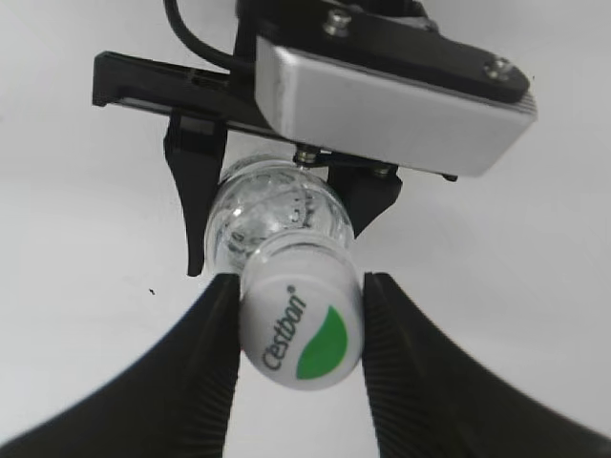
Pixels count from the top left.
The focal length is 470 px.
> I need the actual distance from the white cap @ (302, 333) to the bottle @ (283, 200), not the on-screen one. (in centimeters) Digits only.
7.0
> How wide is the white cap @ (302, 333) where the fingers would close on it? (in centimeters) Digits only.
2.9
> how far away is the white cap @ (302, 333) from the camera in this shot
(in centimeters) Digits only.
10.8
